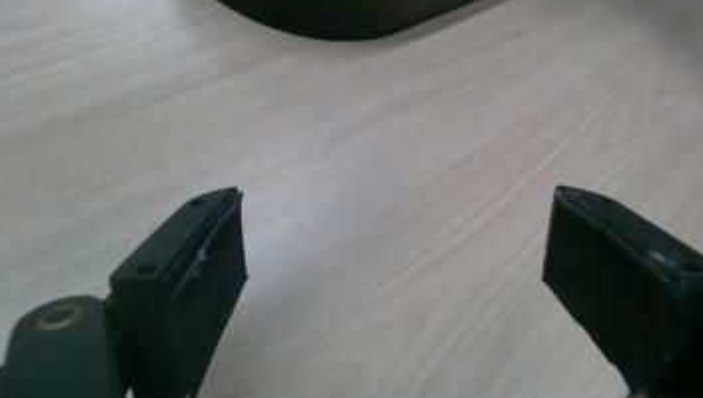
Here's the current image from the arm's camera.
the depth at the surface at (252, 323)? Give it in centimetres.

13.5 cm.

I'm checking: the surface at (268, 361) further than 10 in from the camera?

Nope.

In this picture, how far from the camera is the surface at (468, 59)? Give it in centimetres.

22.5 cm.

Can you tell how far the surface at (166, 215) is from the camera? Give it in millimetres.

143 mm.

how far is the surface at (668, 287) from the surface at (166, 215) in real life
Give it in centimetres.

13.4 cm.

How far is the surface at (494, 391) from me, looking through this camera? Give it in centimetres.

14.7 cm.

